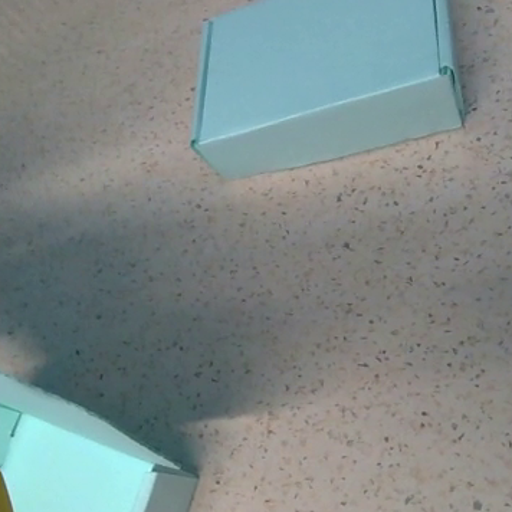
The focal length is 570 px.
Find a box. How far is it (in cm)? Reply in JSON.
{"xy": [337, 66], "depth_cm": 30.5}
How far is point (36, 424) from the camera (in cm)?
35.7
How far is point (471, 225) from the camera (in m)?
0.284
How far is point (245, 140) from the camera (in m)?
0.325
